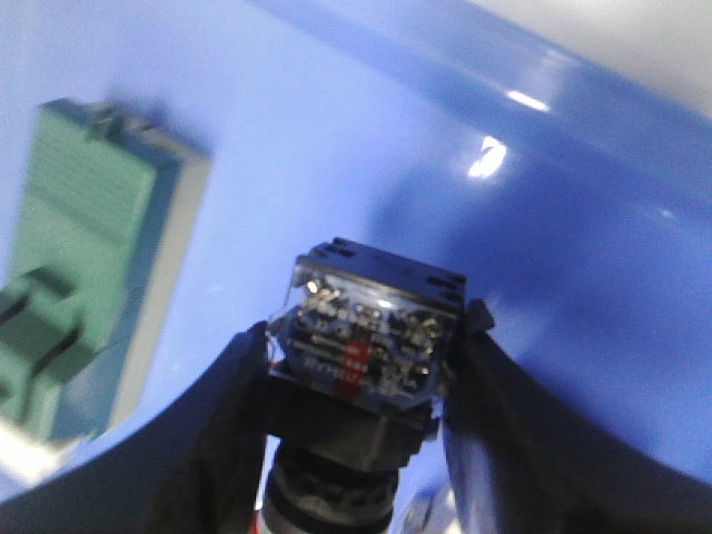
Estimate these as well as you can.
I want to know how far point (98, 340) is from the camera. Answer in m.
Approx. 0.180 meters.
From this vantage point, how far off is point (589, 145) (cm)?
Approx. 11.9 centimeters.
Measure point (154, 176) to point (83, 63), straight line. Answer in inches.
Approx. 2.5 inches.
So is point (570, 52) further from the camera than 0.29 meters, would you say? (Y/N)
N.
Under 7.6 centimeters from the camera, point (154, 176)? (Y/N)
N.
